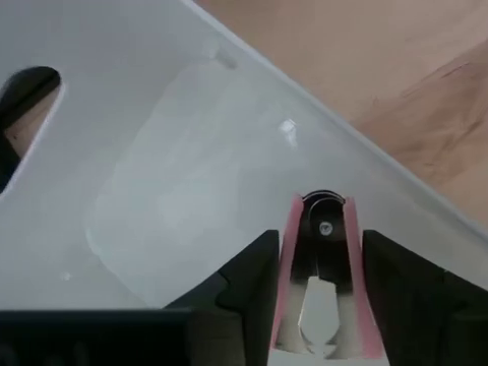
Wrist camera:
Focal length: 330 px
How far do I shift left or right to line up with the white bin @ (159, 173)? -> Looks like 7.4 centimetres left.
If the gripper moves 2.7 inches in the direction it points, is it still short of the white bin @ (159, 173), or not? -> no
